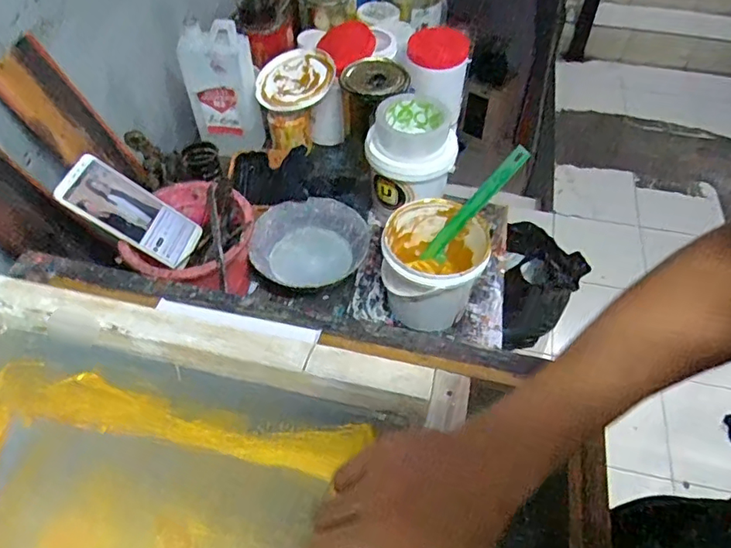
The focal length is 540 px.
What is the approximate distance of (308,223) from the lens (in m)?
0.76

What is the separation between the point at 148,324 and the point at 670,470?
1389 mm

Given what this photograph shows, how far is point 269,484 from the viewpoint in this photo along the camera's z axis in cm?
42.6

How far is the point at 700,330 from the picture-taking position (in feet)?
1.10

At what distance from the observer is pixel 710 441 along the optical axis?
137.8 cm

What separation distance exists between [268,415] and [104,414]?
13.6cm

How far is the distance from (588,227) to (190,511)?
185.8 centimetres

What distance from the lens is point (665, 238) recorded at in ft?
6.30

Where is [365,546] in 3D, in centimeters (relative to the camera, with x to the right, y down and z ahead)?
(0.0, 14.6, 28.7)

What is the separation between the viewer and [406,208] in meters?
0.66

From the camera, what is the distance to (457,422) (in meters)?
0.43

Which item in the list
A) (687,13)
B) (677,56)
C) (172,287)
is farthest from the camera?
(677,56)

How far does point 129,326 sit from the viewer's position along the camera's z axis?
46.9cm

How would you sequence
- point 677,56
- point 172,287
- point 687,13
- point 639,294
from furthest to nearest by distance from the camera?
point 677,56 > point 687,13 > point 172,287 > point 639,294

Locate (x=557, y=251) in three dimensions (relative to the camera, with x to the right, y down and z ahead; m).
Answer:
(0.525, -0.060, 1.453)

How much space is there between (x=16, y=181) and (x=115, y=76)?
0.40m

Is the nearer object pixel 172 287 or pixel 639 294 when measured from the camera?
pixel 639 294

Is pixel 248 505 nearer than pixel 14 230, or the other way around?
pixel 248 505

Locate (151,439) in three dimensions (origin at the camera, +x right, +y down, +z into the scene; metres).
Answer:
(-0.175, 0.135, 0.443)

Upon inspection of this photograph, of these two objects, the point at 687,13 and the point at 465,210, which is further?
the point at 687,13

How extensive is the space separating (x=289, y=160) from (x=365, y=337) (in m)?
0.41

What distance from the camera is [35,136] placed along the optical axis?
67.0 centimetres

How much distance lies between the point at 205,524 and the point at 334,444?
11.3cm
